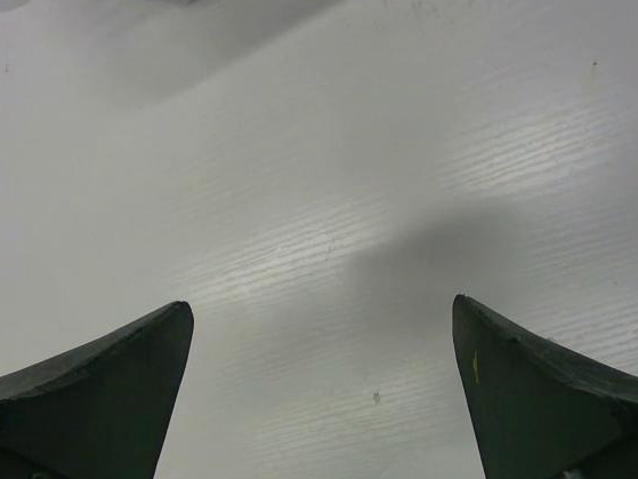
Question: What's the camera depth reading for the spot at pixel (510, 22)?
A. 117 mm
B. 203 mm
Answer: B.

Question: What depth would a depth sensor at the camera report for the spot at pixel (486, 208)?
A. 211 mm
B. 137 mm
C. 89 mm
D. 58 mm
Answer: A.

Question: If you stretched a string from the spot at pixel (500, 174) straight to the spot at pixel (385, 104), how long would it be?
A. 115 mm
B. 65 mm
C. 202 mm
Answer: B.

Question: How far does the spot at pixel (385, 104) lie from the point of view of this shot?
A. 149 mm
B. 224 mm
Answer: B.

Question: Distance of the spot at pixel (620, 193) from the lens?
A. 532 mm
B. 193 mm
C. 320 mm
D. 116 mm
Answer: B.

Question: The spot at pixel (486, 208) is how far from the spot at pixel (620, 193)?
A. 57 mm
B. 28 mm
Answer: A.

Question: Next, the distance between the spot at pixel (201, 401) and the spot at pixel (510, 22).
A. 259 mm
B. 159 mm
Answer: A.

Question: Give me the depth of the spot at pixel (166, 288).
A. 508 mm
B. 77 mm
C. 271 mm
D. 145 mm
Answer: C.

